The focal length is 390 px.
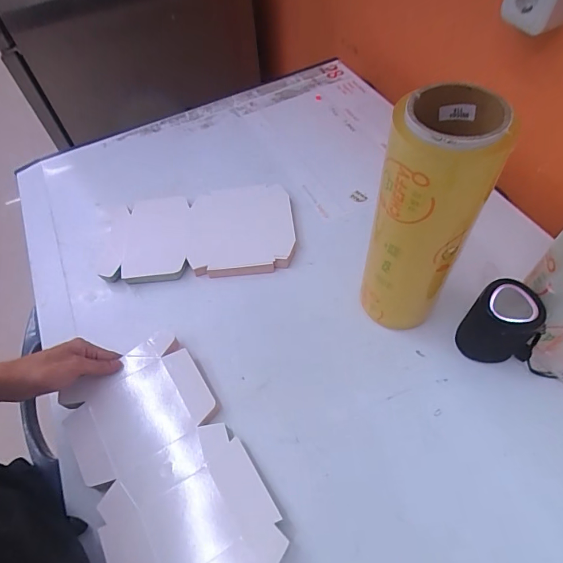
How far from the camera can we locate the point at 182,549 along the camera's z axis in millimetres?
434

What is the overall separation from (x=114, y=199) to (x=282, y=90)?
20.14 inches

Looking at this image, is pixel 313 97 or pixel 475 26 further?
pixel 475 26

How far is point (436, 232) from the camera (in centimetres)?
41.4

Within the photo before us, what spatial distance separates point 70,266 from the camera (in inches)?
27.96

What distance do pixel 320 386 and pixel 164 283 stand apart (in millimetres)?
304

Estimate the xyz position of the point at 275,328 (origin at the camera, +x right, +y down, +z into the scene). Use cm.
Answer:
(-0.9, 7.3, 60.5)

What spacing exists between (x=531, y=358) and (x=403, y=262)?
0.239 m

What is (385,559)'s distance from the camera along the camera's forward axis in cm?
43.1

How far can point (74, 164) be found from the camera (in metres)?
0.899

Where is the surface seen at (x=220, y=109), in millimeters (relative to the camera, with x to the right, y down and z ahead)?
(-148, -415, 954)

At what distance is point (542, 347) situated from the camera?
0.525 metres

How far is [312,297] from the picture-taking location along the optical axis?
628 mm

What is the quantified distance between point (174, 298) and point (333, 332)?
26.5cm

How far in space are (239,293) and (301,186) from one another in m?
0.274

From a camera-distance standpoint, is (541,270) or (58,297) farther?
(58,297)

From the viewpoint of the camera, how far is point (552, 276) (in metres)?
0.462

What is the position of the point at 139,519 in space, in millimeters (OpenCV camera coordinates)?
(-163, 273, 452)

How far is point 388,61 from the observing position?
1.130 meters

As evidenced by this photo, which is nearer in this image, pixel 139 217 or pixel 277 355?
pixel 277 355

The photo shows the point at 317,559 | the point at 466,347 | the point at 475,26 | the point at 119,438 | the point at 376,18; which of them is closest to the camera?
the point at 317,559

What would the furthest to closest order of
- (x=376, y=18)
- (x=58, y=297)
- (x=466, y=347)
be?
1. (x=376, y=18)
2. (x=58, y=297)
3. (x=466, y=347)

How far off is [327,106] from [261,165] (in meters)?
0.298
